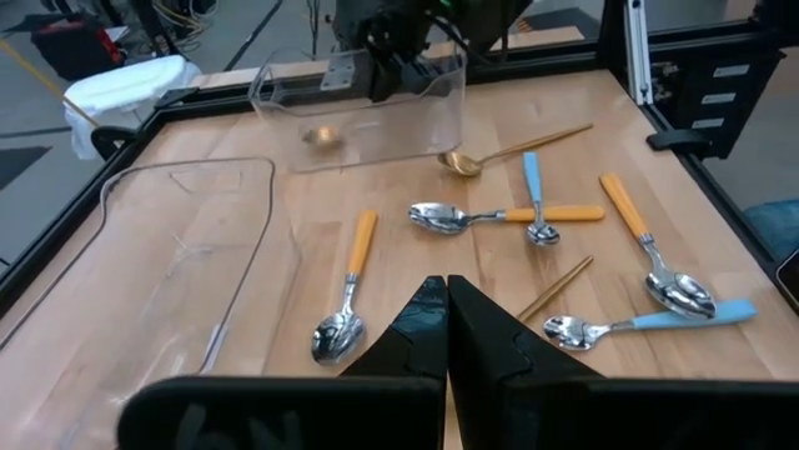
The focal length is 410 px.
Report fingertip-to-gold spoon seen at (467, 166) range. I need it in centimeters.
around 37.3 centimetres
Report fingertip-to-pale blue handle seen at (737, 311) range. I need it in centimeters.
around 31.3 centimetres
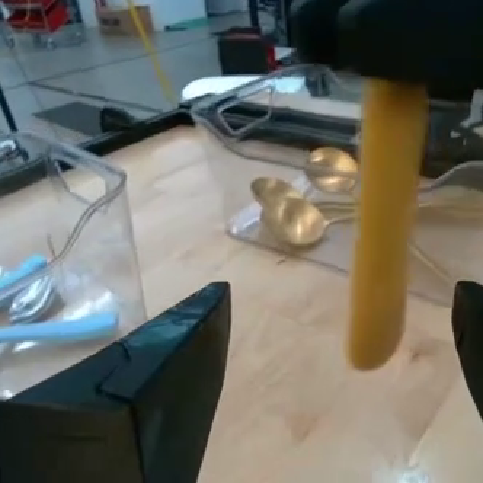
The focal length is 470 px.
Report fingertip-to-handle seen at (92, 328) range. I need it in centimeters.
around 24.8 centimetres
